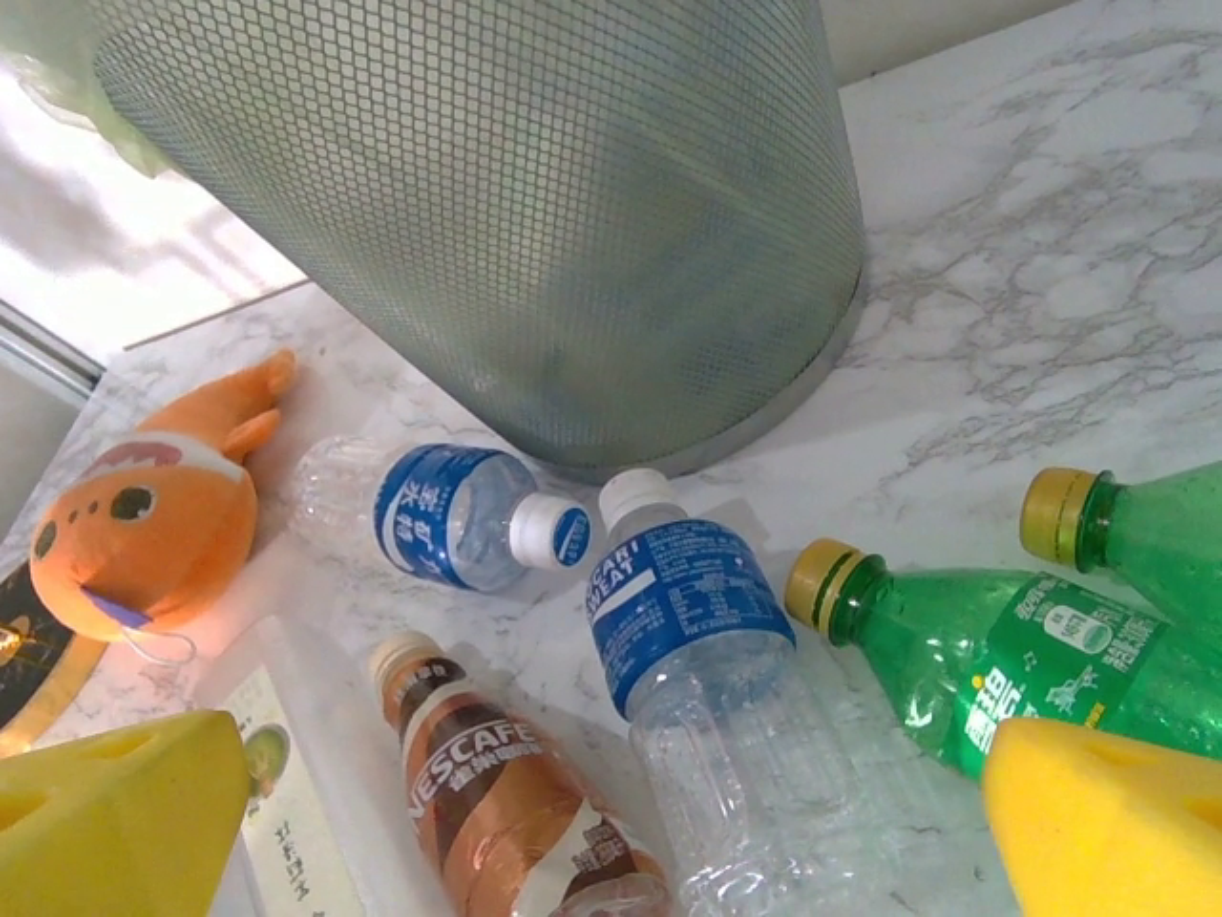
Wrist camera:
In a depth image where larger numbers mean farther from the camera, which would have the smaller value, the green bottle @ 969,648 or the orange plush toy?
The green bottle
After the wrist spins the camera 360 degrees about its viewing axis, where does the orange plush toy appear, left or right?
Left
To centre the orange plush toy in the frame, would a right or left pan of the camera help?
Left
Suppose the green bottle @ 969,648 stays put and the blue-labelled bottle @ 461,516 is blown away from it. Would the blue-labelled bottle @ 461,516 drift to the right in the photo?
No
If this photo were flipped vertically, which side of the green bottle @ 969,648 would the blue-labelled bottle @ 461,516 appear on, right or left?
Left
